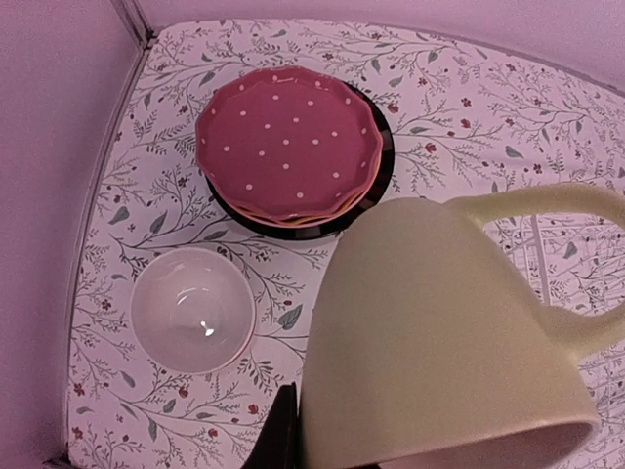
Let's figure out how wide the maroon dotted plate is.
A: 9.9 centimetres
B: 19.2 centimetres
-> B
